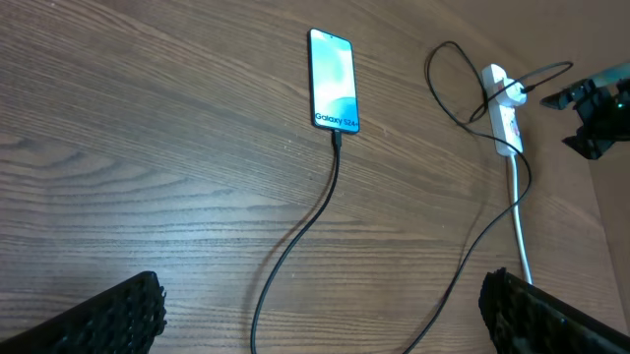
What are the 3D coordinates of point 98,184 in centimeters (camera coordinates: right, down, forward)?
(-19.8, 0.6, 28.9)

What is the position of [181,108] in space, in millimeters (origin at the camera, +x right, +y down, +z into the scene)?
(-146, -75, 346)

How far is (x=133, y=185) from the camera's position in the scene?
303 mm

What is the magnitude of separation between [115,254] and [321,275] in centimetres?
21.3

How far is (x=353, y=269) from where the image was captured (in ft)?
1.32

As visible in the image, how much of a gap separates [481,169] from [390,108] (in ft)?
0.77

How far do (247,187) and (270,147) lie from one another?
0.06m

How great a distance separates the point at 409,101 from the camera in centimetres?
54.9

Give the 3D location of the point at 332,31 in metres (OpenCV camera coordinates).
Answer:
(0.026, -0.228, 0.498)

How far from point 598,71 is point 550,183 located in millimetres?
385

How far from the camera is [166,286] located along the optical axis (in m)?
0.29

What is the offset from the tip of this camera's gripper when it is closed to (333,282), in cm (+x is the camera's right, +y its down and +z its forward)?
(2.2, 9.3, 28.9)

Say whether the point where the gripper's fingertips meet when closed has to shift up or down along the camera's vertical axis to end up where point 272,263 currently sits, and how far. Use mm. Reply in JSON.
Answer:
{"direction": "down", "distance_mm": 61}

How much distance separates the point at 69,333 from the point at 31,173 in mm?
281

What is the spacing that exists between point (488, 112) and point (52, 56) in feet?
2.37

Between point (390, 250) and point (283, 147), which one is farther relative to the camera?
point (390, 250)

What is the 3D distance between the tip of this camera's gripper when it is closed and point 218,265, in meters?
0.25

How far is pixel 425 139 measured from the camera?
0.54 metres

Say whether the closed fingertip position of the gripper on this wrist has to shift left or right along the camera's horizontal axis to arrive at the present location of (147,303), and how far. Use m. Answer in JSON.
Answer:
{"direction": "left", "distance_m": 0.047}

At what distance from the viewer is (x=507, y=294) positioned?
80mm

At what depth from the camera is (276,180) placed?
1.251 feet

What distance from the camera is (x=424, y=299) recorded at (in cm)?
44.9

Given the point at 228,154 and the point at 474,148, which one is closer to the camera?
the point at 228,154

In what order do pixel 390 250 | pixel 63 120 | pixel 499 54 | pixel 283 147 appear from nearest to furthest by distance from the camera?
pixel 63 120 → pixel 283 147 → pixel 390 250 → pixel 499 54

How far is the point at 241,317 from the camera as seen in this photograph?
0.32 metres

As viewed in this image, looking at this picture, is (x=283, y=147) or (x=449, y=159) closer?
(x=283, y=147)

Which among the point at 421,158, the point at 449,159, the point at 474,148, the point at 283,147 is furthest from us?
the point at 474,148
